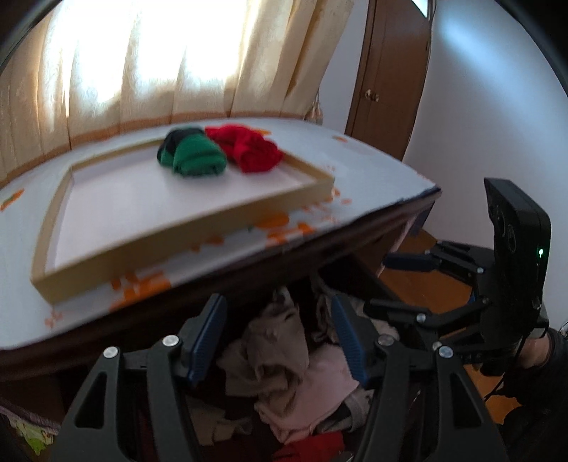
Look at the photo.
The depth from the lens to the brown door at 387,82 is 85.9 cm.
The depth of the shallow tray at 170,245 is 14.2 cm.
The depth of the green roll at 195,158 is 22.8 cm.
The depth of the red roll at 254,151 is 25.3 cm.
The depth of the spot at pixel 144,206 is 19.4 cm.
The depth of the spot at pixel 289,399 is 17.5 cm.
